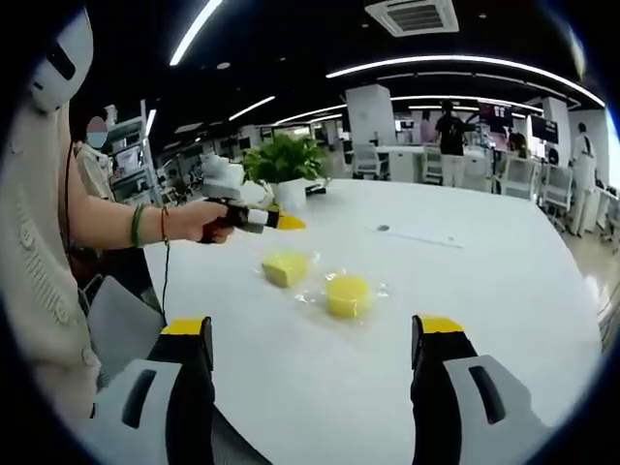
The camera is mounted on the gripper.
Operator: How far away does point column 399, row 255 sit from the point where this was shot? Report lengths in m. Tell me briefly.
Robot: Point column 399, row 255 appears at a camera distance of 0.458m.
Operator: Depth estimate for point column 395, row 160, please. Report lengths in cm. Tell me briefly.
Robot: Point column 395, row 160 is at a depth of 289.4cm.
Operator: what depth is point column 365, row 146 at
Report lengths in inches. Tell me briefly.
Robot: From the lens, point column 365, row 146 is about 130.5in away.
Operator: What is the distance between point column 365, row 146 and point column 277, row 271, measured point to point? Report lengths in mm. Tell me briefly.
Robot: Measured in 3D, the distance from point column 365, row 146 to point column 277, row 271 is 3431mm.
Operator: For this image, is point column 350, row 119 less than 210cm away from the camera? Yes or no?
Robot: no
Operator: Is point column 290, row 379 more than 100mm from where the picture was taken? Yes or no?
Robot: yes
